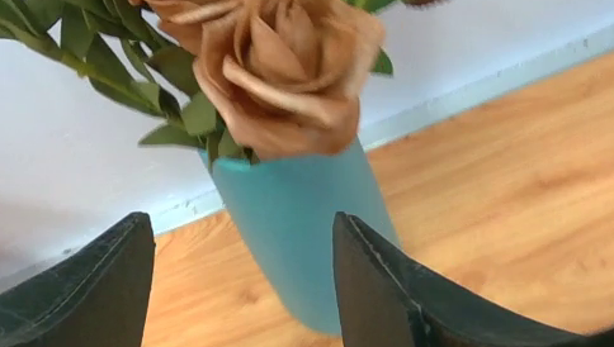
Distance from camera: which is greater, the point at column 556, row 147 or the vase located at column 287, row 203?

The point at column 556, row 147.

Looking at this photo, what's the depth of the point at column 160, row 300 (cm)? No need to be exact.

46 cm.

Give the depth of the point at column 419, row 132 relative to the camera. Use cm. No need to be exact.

49 cm.

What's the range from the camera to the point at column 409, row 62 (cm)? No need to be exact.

47 cm.

